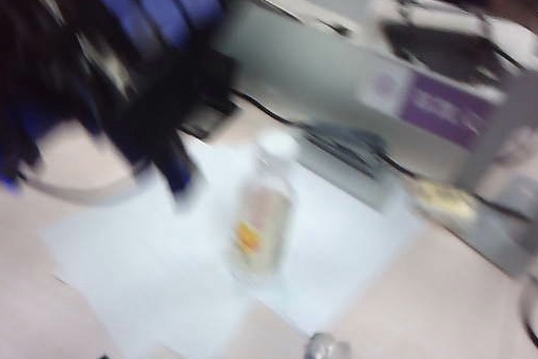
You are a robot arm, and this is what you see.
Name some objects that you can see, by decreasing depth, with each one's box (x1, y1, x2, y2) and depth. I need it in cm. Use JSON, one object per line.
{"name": "gray electronic device", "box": [300, 124, 397, 210], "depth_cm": 75.3}
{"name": "black cable", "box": [17, 166, 146, 207], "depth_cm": 65.7}
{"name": "clear plastic bottle", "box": [232, 131, 299, 284], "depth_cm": 50.4}

